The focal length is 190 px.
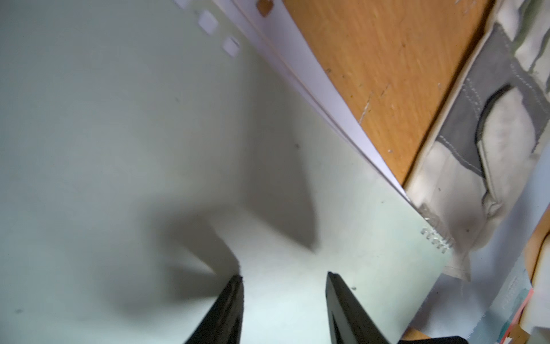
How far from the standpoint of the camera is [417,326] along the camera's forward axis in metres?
0.198

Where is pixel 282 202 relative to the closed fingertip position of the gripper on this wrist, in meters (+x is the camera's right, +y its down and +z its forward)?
(0.001, -0.036, 0.004)

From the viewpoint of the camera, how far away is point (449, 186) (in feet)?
0.524

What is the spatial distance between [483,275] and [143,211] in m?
0.369

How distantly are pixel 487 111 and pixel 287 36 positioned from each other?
17.1 centimetres

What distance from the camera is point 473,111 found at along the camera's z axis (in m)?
0.146

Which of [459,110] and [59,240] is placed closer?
[59,240]

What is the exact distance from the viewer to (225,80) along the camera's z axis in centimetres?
7.4

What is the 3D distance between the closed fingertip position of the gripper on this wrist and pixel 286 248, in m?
0.017

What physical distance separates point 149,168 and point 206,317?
2.15 inches

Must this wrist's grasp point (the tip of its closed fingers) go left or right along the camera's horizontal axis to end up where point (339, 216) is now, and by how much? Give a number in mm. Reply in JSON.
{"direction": "right", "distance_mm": 36}

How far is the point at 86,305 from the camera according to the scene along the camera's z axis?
7.3 centimetres

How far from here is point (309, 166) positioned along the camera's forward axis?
0.327 ft

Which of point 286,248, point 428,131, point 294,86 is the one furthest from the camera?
point 428,131

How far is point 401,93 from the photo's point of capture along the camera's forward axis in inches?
4.50

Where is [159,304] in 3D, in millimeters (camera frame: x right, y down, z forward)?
(-54, 55, 86)

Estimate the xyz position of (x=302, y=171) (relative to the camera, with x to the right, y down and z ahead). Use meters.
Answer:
(0.012, -0.001, 0.099)

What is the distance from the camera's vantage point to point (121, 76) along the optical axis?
62mm

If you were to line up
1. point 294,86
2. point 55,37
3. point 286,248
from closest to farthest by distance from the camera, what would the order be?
point 55,37, point 294,86, point 286,248

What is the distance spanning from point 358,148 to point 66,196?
12.7 cm

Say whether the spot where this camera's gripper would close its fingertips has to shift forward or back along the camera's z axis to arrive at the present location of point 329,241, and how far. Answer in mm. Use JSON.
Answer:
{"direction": "forward", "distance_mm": 23}

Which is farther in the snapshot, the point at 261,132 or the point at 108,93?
the point at 261,132

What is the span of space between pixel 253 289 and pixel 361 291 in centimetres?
8.4

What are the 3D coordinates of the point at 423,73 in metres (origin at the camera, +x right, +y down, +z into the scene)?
(0.087, -0.057, 0.117)

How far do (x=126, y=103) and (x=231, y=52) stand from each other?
40mm

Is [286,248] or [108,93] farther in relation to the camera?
[286,248]

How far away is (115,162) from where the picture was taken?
6.7cm
